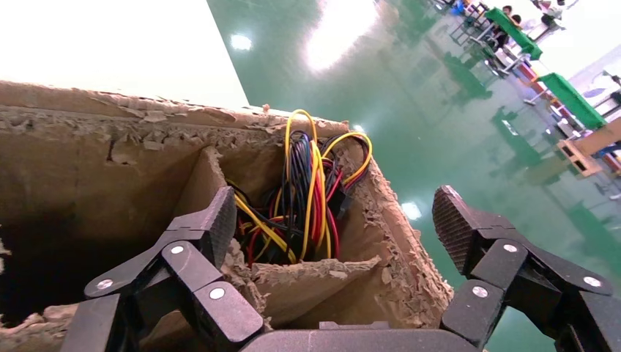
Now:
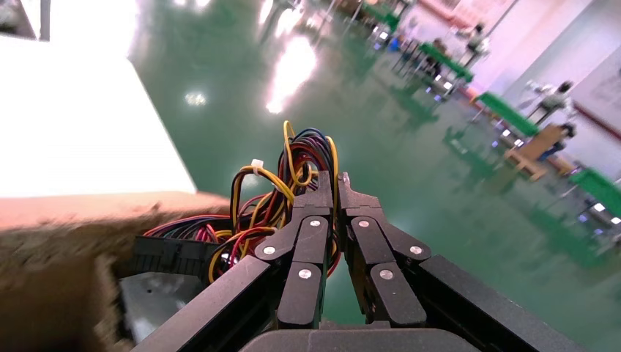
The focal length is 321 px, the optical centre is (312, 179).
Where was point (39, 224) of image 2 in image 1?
[161, 99]
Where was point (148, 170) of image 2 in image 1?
[212, 94]
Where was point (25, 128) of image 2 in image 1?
[101, 33]
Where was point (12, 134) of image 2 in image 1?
[90, 36]
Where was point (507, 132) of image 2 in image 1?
[565, 120]
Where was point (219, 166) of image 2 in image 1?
hidden
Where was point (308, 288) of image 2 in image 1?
on the gripper
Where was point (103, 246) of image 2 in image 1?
[214, 138]
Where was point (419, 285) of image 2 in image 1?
on the gripper
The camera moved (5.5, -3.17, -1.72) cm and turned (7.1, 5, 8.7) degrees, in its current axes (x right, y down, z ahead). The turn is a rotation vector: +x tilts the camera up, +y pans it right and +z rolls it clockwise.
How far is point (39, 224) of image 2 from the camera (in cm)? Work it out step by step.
Same point in image 1: (161, 99)
Lens distortion: small
With the camera's turn undone = (161, 99) rotated by (-7.1, -5, -8.7) degrees = (121, 164)
Parallax in x = 121 − 39 = 82 px
Pixels from centre = 121 − 312 = -191 px
Depth = (focal length × move right − pixels from centre × move ahead) / parallax = (321 × 5.5 − (-191) × (-1.72)) / 82 = (1765.5 − 328.52) / 82 = 1436.98 / 82 = 17.5 cm
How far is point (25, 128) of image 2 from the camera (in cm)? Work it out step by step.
Same point in image 1: (101, 33)
Lens distortion: small
With the camera's turn undone = (101, 33) rotated by (-7.1, -5, -8.7) degrees = (51, 106)
Parallax in x = 51 − 25 = 26 px
Pixels from centre = 51 − 312 = -261 px
Depth = (focal length × move right − pixels from centre × move ahead) / parallax = (321 × 5.5 − (-261) × (-1.72)) / 26 = (1765.5 − 448.92) / 26 = 1316.58 / 26 = 50.6 cm
